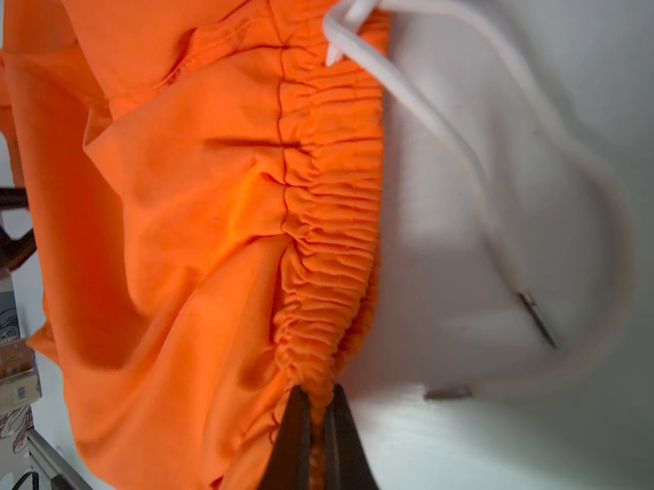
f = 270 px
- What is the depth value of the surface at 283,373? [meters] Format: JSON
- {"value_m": 0.100}
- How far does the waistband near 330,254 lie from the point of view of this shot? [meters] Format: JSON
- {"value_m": 0.101}
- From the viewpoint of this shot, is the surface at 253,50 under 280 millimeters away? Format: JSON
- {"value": true}
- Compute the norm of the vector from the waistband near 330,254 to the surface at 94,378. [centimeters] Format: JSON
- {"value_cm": 18.7}
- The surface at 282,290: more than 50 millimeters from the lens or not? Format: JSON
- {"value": true}
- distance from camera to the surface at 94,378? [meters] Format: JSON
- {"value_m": 0.173}
